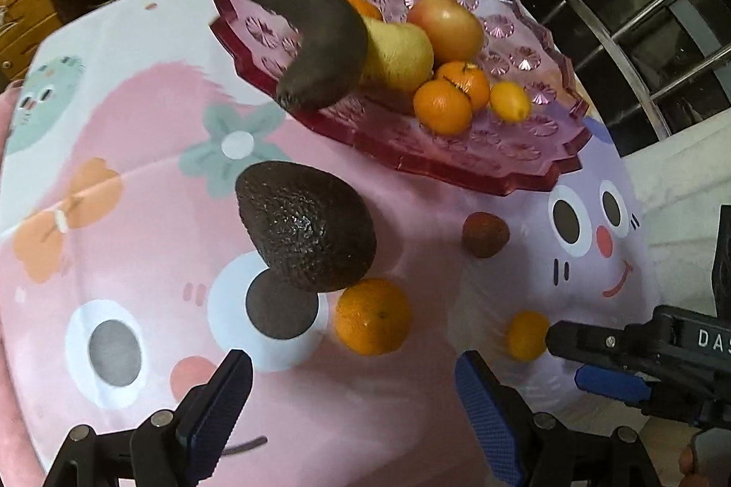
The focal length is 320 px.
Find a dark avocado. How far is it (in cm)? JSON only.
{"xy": [306, 222], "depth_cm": 13.3}
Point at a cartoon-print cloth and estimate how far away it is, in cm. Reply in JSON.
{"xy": [129, 261], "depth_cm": 15.8}
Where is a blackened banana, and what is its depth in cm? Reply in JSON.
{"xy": [327, 68], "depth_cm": 10.6}
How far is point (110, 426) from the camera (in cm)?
13.9
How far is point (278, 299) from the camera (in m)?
0.175
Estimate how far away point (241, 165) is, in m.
0.181
